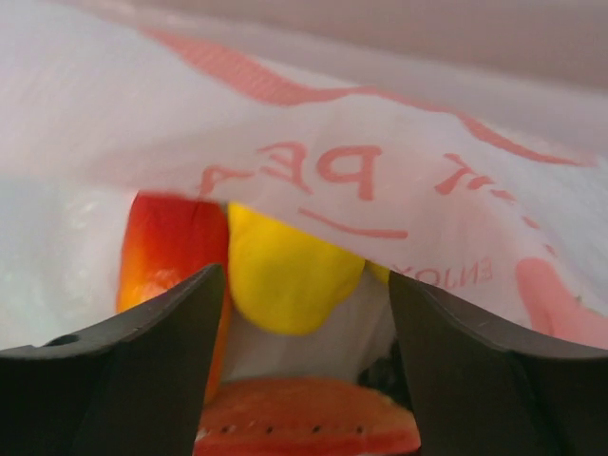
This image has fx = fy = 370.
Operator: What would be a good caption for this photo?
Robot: A dark gripper reaches toward shiny red, orange and yellow items in a white plastic bag.
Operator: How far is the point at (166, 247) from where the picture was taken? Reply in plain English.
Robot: The camera is 7.0 inches from the point at (166, 247).
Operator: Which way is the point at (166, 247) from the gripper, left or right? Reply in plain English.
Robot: Left, I think.
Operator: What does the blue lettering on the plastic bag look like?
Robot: The lettering is red, not blue.
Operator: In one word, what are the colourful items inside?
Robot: Bag
